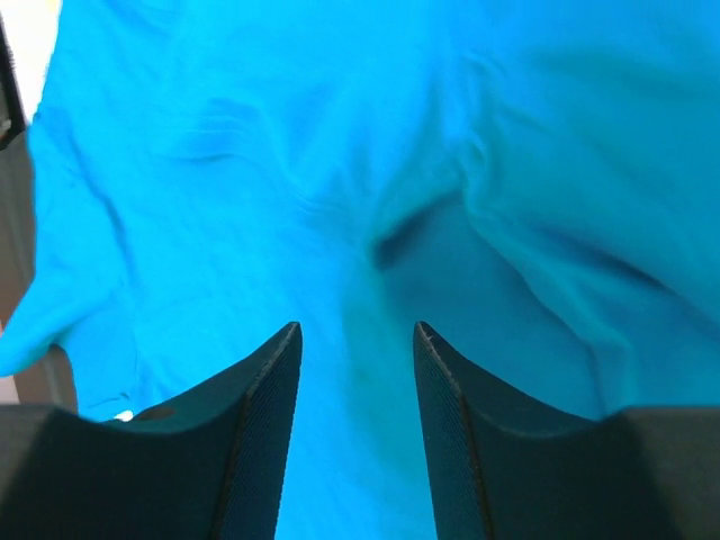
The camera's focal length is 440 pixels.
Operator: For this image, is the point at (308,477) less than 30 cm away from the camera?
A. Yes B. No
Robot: A.
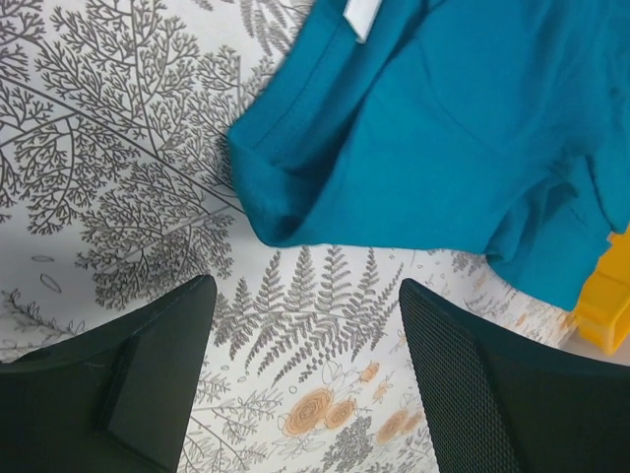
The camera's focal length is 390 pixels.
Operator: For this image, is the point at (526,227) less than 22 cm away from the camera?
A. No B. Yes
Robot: A.
